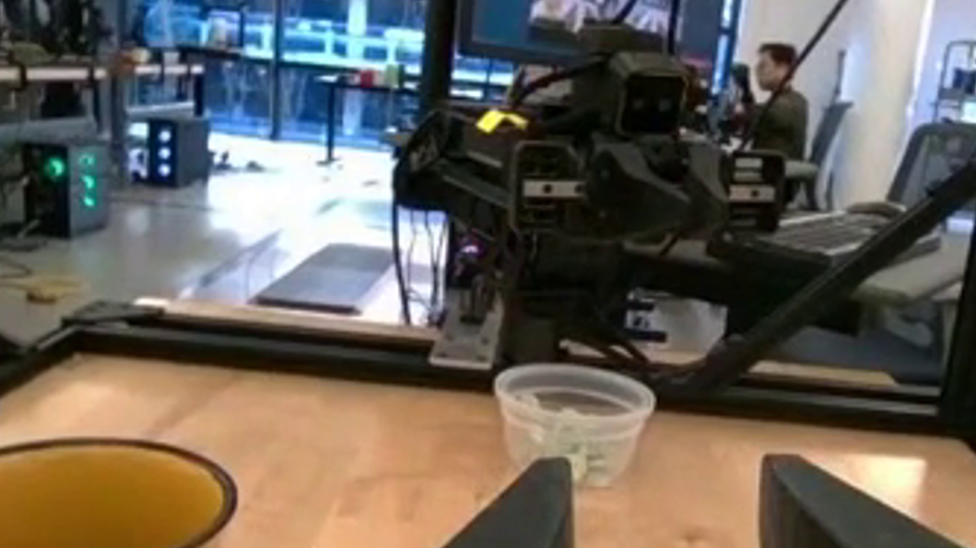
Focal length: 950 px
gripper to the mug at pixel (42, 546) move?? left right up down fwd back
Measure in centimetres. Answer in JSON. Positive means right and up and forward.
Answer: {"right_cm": -21.7, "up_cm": -15.3, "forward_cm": 21.7}
